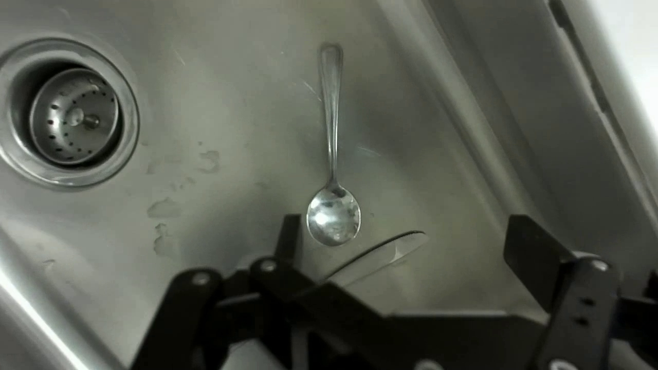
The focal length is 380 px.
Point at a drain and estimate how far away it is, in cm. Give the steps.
Location: (74, 116)
Edges: (74, 69), (74, 164)
Span in pixels = 164 − 69 = 95 px
Physical span ≈ 7.5 cm
Distance from the camera = focal length × physical span / span in pixels = 380 × 7.5 / 95 = 30.0 cm
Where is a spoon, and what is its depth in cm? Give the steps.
Location: (334, 212)
Edges: (333, 44), (333, 246)
Span in pixels = 246 − 44 = 202 px
Physical span ≈ 16.2 cm
Distance from the camera = focal length × physical span / span in pixels = 380 × 16.2 / 202 = 30.5 cm
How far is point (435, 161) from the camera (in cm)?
30.4
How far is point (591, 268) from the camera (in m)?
0.113
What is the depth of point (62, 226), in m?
0.315
